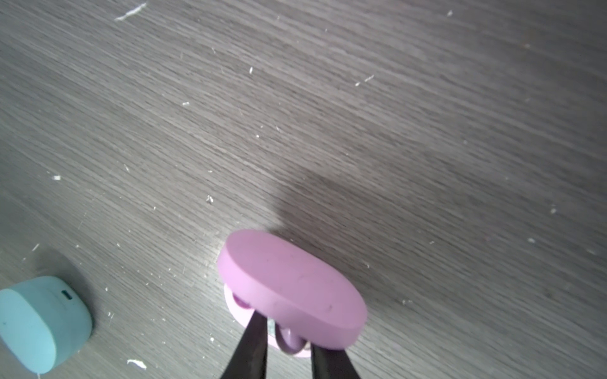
Is the pink oval plastic charging case near (277, 280) less than 7 cm away from the gripper tips or not?
=> Yes.
